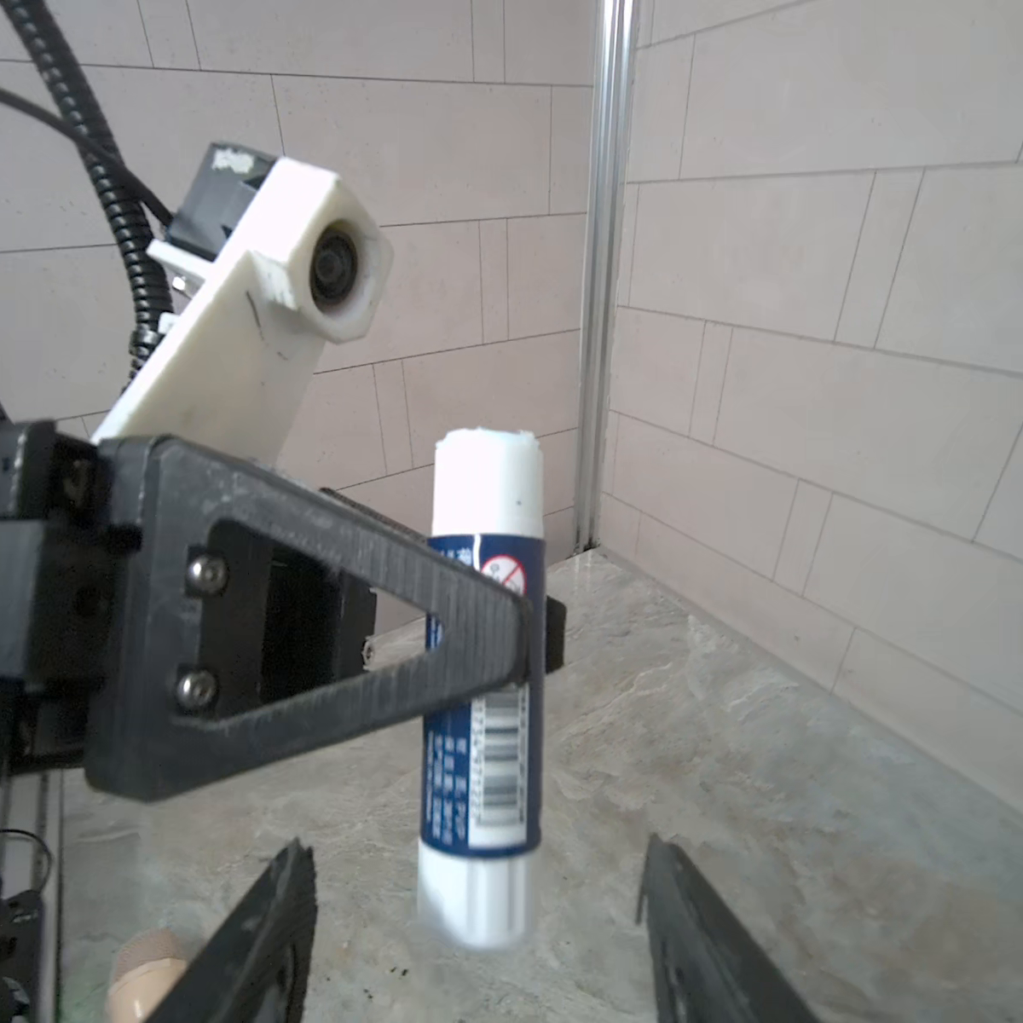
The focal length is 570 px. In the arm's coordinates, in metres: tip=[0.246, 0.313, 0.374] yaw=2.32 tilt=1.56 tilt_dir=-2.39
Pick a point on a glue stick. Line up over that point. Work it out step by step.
Glue stick: pixel (481, 772)
Where the gripper would land: (473, 932)
Offset right in the picture ≈ 0.002 m
Offset up in the picture ≈ 0.014 m
Picture right, in the arm's axes = (cos(yaw), sin(yaw)) = (cos(2.32), sin(2.32)) = (-0.681, 0.732)
Picture up, in the arm's axes = (-sin(yaw), cos(yaw)) = (-0.732, -0.681)
Move = offset right × picture right + offset up × picture up = 0.002 × (-0.681, 0.732) + 0.014 × (-0.732, -0.681) = (-0.012, -0.008) m
Goal = tip + move = (0.246, 0.313) + (-0.012, -0.008) = (0.234, 0.305) m
Length of the move = √((-0.012)² + (-0.008)²) = 0.014 m
Already lined up (within 0.02 m)? 0.014 < 0.02, so yes
